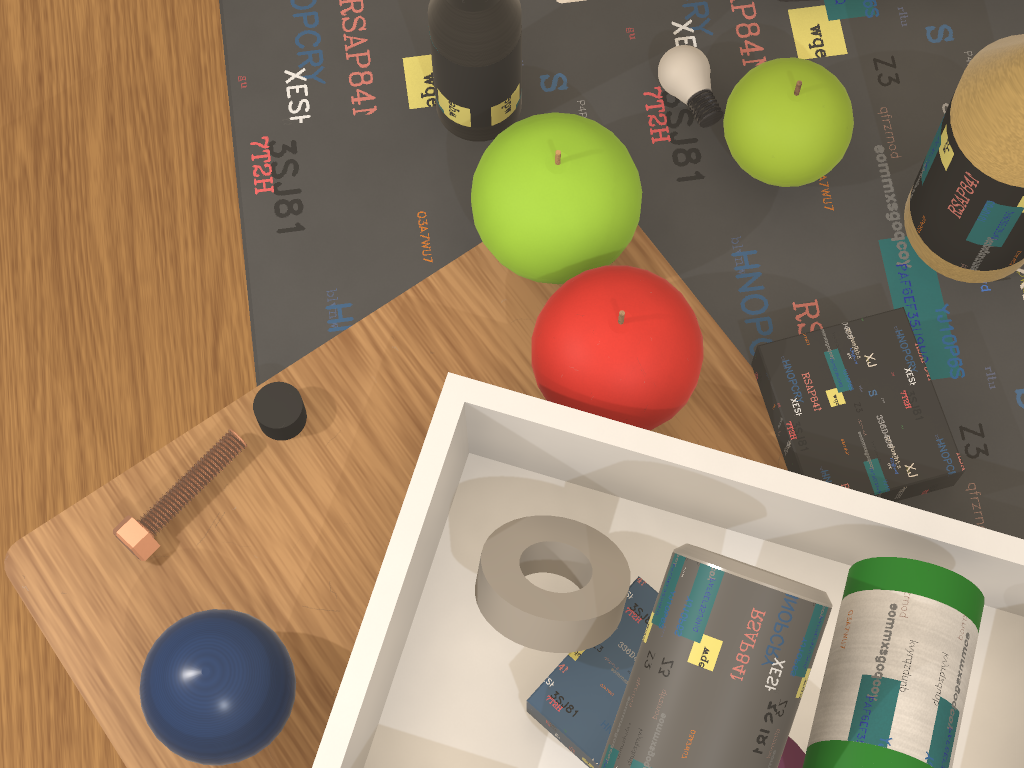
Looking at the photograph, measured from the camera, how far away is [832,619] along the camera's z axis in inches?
32.91

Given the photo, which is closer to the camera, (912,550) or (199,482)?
(912,550)

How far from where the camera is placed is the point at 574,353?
2.667ft

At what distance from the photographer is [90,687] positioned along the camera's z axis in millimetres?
831

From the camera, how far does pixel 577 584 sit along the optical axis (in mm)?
814

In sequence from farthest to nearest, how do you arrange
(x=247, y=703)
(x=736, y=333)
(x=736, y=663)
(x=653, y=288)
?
(x=736, y=333), (x=653, y=288), (x=247, y=703), (x=736, y=663)

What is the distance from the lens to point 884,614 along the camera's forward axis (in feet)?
2.432

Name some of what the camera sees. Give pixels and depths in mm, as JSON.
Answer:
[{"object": "box", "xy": [859, 408], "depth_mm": 846}, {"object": "cap", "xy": [280, 411], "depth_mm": 856}]

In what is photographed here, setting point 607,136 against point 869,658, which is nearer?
point 869,658

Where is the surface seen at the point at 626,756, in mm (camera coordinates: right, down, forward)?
(44, 143, 709)

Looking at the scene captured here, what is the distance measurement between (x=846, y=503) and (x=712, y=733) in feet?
0.439

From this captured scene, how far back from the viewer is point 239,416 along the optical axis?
2.868ft

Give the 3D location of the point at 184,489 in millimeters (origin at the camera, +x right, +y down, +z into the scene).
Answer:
(-150, 48, 848)

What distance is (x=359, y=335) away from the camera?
88.8 cm

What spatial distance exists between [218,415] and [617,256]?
0.666 ft

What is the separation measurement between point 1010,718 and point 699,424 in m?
0.193

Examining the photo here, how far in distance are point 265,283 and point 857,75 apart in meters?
0.316

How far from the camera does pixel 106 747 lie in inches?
56.20
